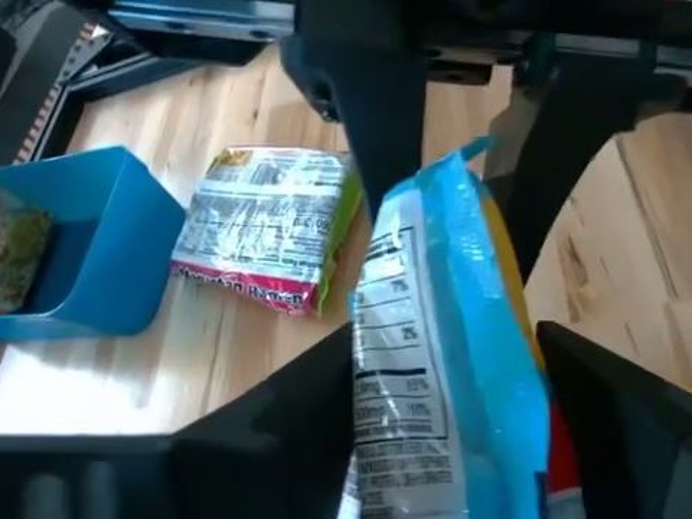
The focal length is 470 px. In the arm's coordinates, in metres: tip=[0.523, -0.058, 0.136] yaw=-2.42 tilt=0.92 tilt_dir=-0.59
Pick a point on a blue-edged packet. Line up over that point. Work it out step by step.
Blue-edged packet: pixel (433, 361)
Where the gripper would land: (457, 344)
Offset right in the image: about 0.003 m
Offset up in the image: about -0.015 m
Image right, in the arm's axes = (cos(yaw), sin(yaw)) = (cos(-2.42), sin(-2.42)) = (-0.751, -0.661)
Image up, in the arm's axes = (-sin(yaw), cos(yaw)) = (0.661, -0.751)
Move = offset right * image right + offset up * image up = 0.003 * (-0.751, -0.661) + (-0.015) * (0.661, -0.751) = (-0.012, 0.009) m
New position = tip + move = (0.523, -0.058) + (-0.012, 0.009) = (0.511, -0.049) m
Length of the move = sqrt((-0.012)^2 + 0.009^2) = 0.015 m
Lined up to begin with (within 0.02 m)? 0.015 < 0.02, so yes
